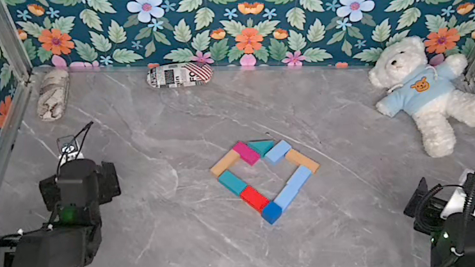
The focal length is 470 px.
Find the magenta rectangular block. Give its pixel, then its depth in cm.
(247, 153), 105.0 cm
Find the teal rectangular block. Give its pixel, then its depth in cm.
(229, 178), 101.7 cm
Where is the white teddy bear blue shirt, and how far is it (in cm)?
(420, 86), 107.2 cm
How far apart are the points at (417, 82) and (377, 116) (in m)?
0.120
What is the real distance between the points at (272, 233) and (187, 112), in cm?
36.4
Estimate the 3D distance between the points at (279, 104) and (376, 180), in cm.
29.6
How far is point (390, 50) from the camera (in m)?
1.147
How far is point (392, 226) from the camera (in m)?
0.949
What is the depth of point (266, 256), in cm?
91.3
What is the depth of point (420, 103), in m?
1.064
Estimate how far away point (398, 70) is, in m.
1.104
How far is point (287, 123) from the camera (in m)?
1.113
